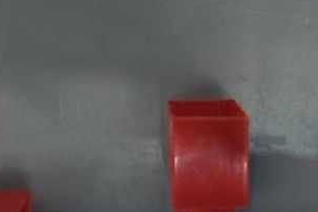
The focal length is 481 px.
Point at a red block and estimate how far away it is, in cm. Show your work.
Position in the image: (208, 180)
Opposite edges: (169, 172), (248, 172)
Size in pixels = 248 - 169 = 79 px
Real size: about 3.1 cm
Distance = focal length * real size / size in pixels = 481 * 3.1 / 79 = 18.9 cm
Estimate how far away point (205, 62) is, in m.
0.221
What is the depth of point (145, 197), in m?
0.228
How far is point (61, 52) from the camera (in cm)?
21.8
